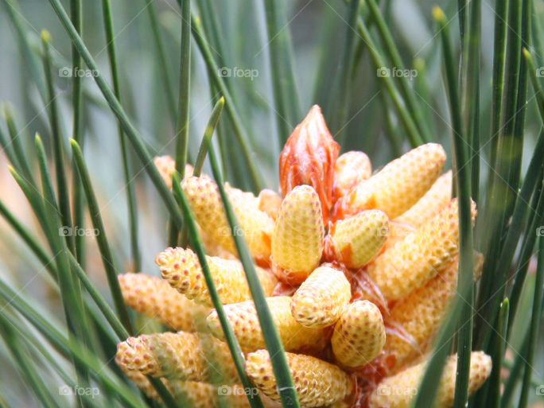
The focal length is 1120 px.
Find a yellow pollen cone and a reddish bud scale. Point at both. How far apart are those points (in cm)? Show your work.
Yellow pollen cone: at (177, 357), depth ≈ 14.4 cm
Reddish bud scale: at (309, 159), depth ≈ 15.5 cm
Offset in the image plane ≈ 3.2 cm
Depth offset = 15.5 − 14.4 = 1.1 cm
Straight-line distance = √(offset in the image plane² + depth offset²) = √(3.2² + 1.1²) = 3.4 cm
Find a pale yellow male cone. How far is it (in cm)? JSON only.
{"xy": [409, 383], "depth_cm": 14.9}
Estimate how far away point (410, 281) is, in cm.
15.2
